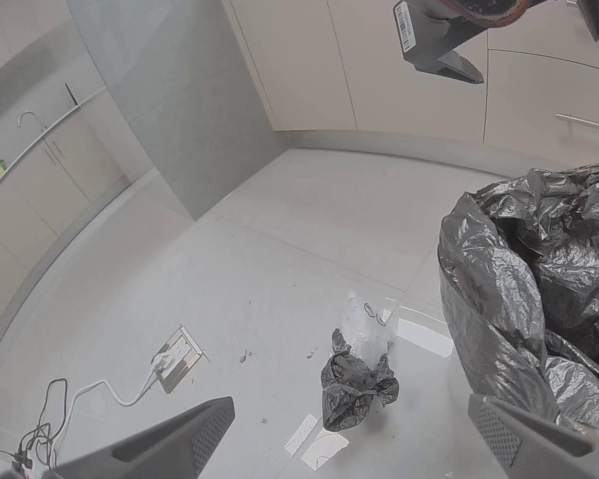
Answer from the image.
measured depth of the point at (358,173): 765mm.
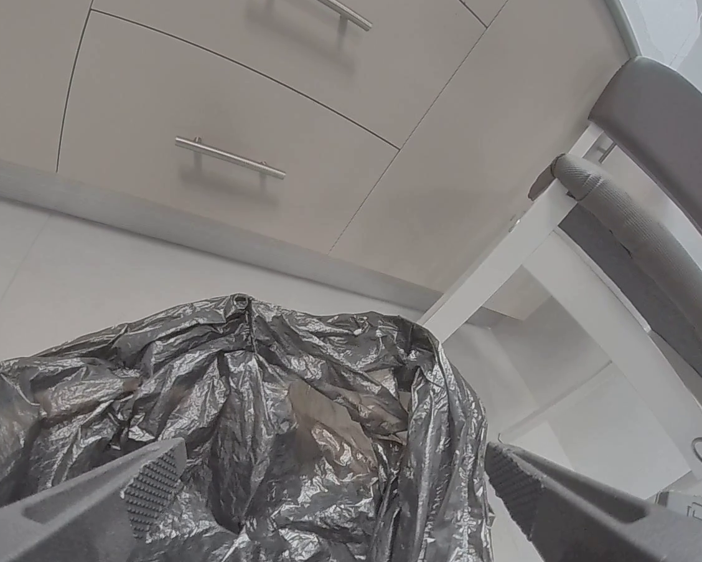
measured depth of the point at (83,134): 310mm.
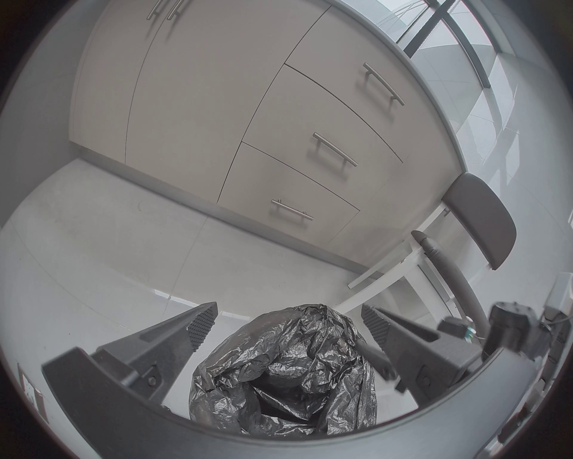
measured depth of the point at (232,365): 108mm.
